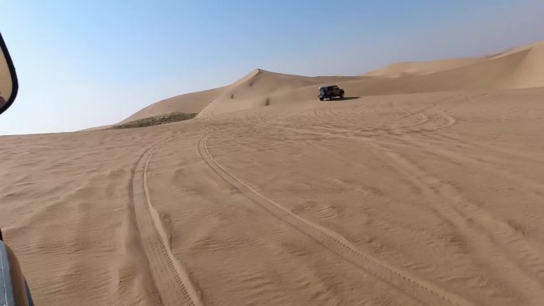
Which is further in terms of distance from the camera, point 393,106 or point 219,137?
point 393,106

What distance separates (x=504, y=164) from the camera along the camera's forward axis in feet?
21.5

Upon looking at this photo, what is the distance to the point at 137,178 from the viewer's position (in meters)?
7.31

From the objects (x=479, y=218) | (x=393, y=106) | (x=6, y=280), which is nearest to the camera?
(x=6, y=280)

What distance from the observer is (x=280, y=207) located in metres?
4.99

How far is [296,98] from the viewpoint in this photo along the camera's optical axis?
1844 inches

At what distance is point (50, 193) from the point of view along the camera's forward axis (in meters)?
6.34

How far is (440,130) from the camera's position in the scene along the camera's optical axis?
1151 centimetres

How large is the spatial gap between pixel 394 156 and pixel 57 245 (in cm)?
606

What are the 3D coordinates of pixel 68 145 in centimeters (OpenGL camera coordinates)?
(-721, 28, -1415)

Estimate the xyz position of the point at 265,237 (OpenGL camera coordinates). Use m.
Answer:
(-0.07, -0.85, -4.04)

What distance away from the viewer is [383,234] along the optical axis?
3.94 metres

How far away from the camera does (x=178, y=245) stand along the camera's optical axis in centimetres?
391

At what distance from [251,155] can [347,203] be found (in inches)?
179

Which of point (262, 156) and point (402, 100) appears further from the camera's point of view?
point (402, 100)

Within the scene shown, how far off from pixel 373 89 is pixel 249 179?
130 feet

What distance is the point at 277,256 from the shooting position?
357 centimetres

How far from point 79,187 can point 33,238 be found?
99.0 inches

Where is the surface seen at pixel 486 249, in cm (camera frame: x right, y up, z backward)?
(188, -85, -351)

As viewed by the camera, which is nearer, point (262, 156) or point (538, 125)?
point (262, 156)

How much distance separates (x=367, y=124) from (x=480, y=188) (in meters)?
9.75

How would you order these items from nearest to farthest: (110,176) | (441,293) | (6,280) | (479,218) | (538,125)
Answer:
(6,280) → (441,293) → (479,218) → (110,176) → (538,125)

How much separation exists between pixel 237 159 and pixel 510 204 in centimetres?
554
